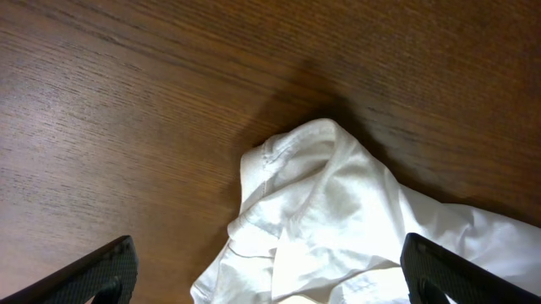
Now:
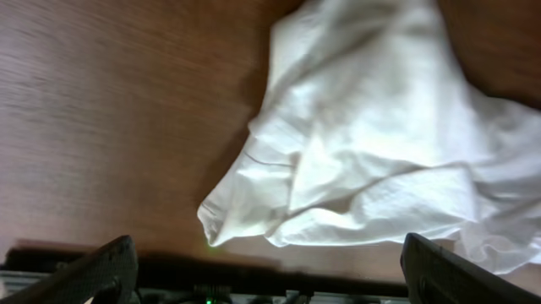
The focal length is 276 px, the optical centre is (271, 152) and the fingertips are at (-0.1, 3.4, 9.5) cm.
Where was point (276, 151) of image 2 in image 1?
[255, 247]
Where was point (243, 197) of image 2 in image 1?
[227, 283]
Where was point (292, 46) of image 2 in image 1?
[257, 173]
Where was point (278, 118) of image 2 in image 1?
[251, 224]
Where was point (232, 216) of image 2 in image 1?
[216, 301]
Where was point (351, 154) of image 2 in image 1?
[327, 250]
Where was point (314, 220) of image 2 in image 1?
out of view
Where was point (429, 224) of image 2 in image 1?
out of view
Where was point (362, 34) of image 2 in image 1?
[315, 163]
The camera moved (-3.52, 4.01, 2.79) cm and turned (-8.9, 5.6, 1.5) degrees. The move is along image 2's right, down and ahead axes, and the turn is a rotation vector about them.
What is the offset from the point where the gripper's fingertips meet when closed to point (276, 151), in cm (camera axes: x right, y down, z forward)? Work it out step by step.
Match in image 1: (255, 247)
Lens distortion: small
Corrected for the turn = (255, 247) rotated by (8.9, -5.6, -1.5) degrees = (231, 203)
Disparity in y = 203 − 151 = 52 px
Pixels from centre = 203 − 152 = 51 px
Depth = (focal length × move down − pixels from centre × move ahead) / disparity = (276 × 4.01 − 51 × 2.79) / 52 = (1106.76 − 142.29) / 52 = 964.47 / 52 = 18.5 cm
Right of the camera = (x − centre x) × depth / focal length = (276 − 271) × 18.5 / 276 = 0.3 cm
Down from the camera = (y − centre y) × depth / focal length = (151 − 152) × 18.5 / 276 = -0.1 cm
From the fingertips = (right, down, depth) − fingertips = (0.3, -0.1, 18.5) − (-0.1, 3.4, 9.5) = (0.4, -3.5, 9.0) cm
Would the fingertips close on that exact spot? no
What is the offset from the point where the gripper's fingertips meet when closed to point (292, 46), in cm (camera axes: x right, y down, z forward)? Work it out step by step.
Match in image 1: (257, 173)
Lens distortion: small
Corrected for the turn = (257, 173) rotated by (8.9, -5.6, -1.5) degrees = (230, 131)
Disparity in y = 131 − 46 = 85 px
Pixels from centre = 131 − 152 = -21 px
Depth = (focal length × move down − pixels from centre × move ahead) / disparity = (276 × 4.01 − (-21) × 2.79) / 85 = (1106.76 − (-58.59)) / 85 = 1165.35 / 85 = 13.7 cm
Right of the camera = (x − centre x) × depth / focal length = (292 − 271) × 13.7 / 276 = 1.0 cm
Down from the camera = (y − centre y) × depth / focal length = (46 − 152) × 13.7 / 276 = -5.3 cm
From the fingertips = (right, down, depth) − fingertips = (1.0, -5.3, 13.7) − (-0.1, 3.4, 9.5) = (1.1, -8.7, 4.2) cm
Would the fingertips close on that exact spot? no
